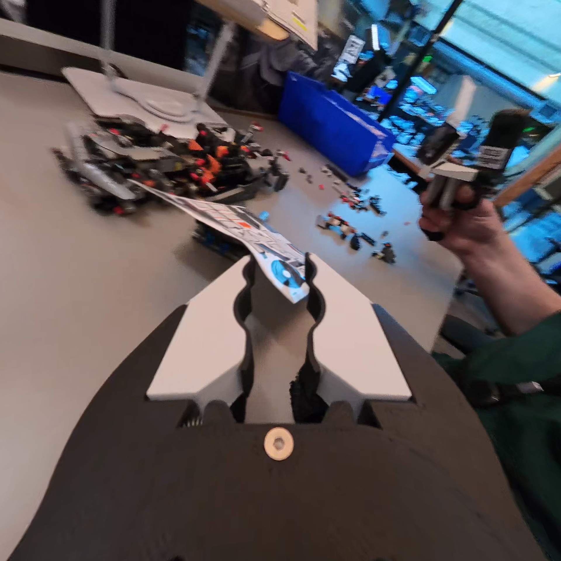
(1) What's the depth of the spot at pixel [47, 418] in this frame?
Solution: 13cm or so.
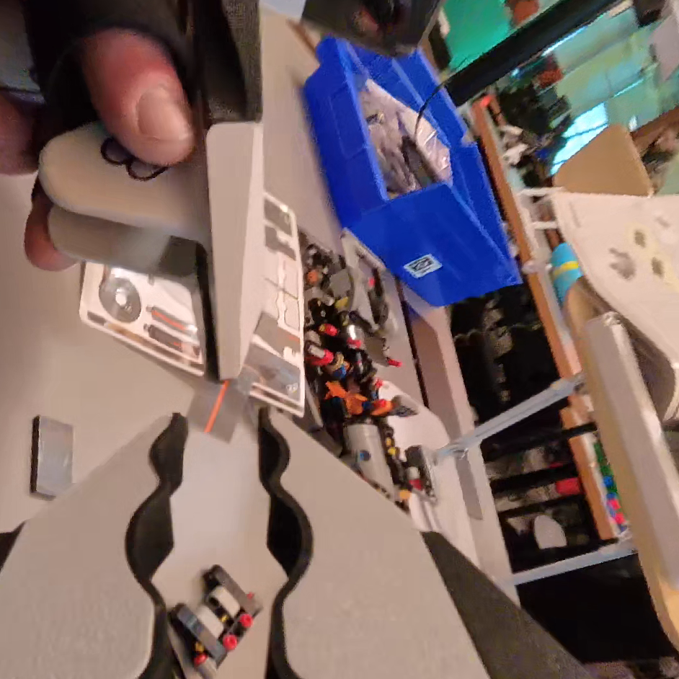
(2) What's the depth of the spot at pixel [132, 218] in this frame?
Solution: 16cm or so.
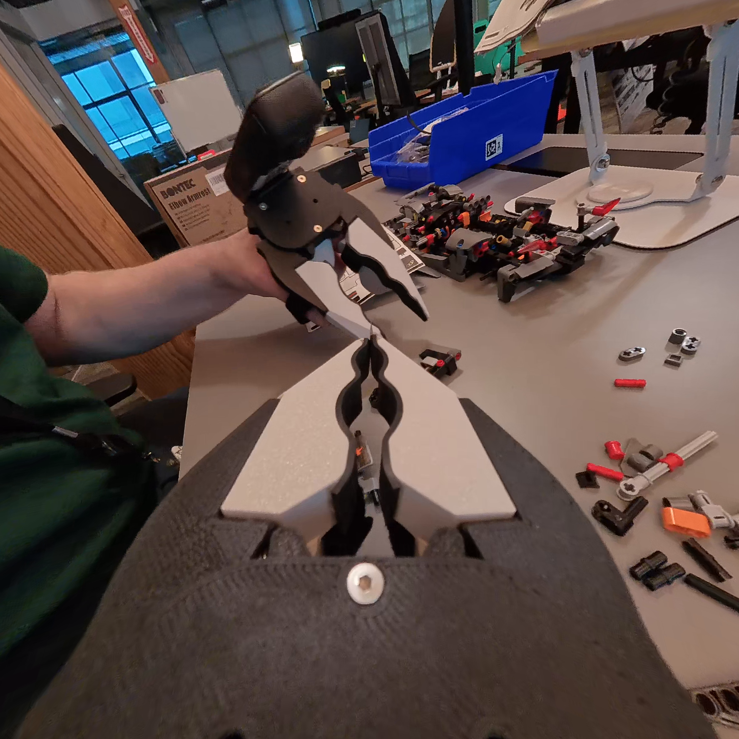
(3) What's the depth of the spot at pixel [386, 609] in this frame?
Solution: 5cm or so.
